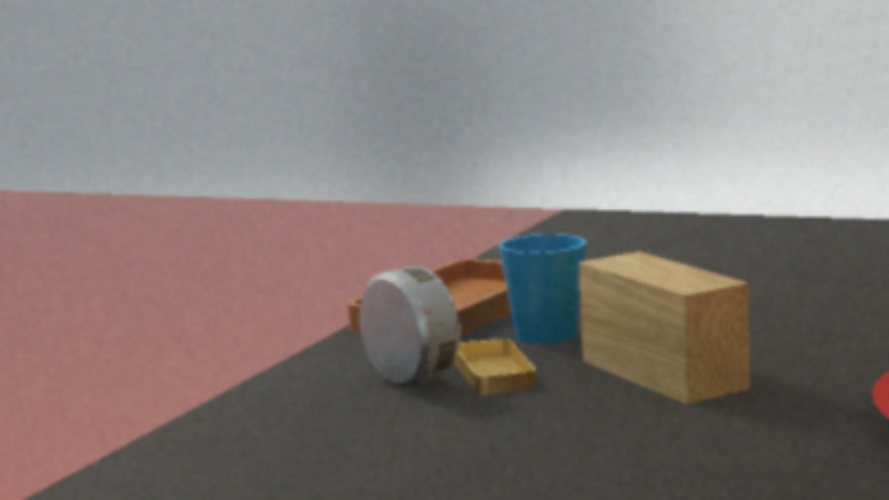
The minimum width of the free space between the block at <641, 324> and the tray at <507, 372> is 49 millimeters.
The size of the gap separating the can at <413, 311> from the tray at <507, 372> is 11 millimeters.
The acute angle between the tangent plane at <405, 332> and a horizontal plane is 90 deg.
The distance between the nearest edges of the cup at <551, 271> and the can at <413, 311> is 96 millimeters.
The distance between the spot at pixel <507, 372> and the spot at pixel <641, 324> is 115 millimeters.
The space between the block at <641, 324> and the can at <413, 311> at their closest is 104 millimeters.
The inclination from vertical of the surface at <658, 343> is 0 deg.
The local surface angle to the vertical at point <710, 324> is 0 deg.
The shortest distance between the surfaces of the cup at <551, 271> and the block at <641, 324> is 45 millimeters.
